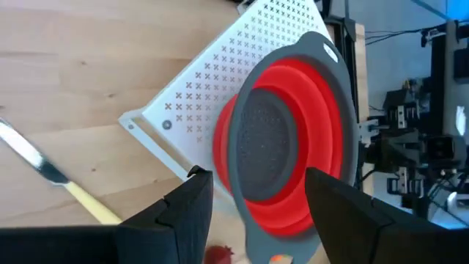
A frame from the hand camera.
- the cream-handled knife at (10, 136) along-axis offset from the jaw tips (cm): 15
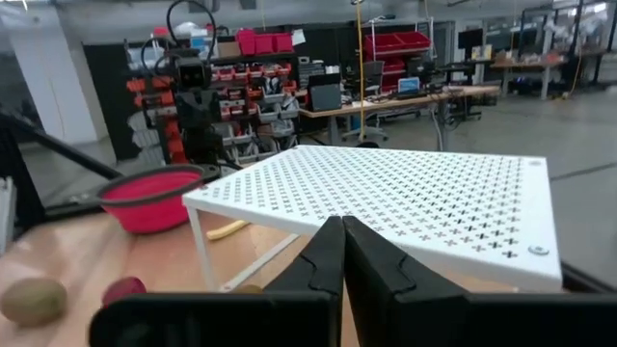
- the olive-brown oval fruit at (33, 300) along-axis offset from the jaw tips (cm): 18
